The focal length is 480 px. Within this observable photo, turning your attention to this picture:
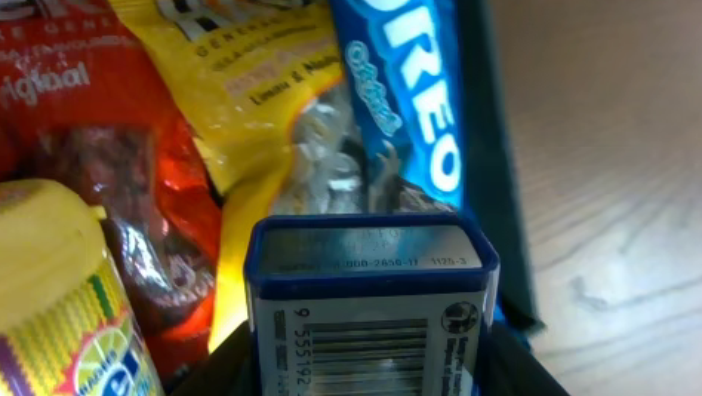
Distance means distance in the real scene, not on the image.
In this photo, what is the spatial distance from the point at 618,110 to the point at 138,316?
309 mm

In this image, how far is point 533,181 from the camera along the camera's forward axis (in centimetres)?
28.6

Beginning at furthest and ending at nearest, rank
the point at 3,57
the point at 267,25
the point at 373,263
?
1. the point at 267,25
2. the point at 3,57
3. the point at 373,263

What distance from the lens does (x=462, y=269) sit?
7.3 cm

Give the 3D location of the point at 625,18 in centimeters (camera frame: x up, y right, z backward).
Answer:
(11.9, 18.3, -30.7)

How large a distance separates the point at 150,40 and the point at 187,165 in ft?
0.135

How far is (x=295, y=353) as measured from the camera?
7.6 cm

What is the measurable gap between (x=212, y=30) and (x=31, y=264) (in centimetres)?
8.6

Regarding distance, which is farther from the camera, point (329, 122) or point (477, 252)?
point (329, 122)

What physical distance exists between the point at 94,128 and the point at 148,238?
0.117 ft

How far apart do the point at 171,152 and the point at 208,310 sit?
2.09 inches

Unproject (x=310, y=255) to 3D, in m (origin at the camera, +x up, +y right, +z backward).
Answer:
(-0.009, -0.006, -0.076)

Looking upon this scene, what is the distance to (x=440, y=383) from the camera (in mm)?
80

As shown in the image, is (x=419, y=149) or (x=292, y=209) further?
(x=292, y=209)

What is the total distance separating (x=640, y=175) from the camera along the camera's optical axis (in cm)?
33.1

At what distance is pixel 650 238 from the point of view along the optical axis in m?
0.343

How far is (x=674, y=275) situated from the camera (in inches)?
14.22

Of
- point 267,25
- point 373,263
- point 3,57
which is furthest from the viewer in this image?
point 267,25

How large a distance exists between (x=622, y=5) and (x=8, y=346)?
0.359 metres

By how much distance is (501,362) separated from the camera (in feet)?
0.245

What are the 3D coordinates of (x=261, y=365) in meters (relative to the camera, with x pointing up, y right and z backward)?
(-0.026, -0.014, -0.077)

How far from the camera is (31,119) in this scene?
132 mm

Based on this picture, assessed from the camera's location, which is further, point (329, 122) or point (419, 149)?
point (329, 122)
